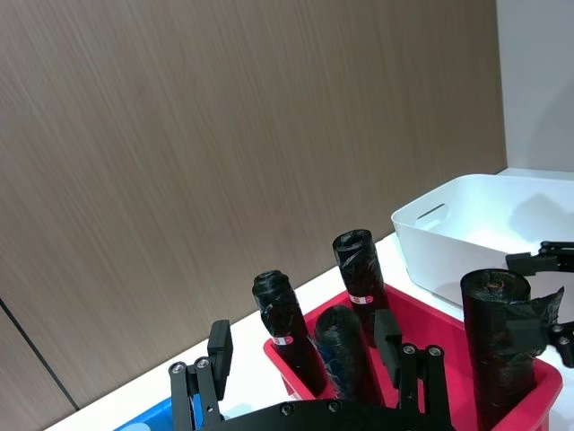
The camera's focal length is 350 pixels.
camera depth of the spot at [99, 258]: 48 cm.
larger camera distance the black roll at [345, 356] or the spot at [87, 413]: The spot at [87, 413].
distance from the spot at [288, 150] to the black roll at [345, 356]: 39 cm.
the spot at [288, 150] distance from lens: 59 cm.
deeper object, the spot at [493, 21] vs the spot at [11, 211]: The spot at [493, 21].
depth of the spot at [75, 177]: 46 cm.
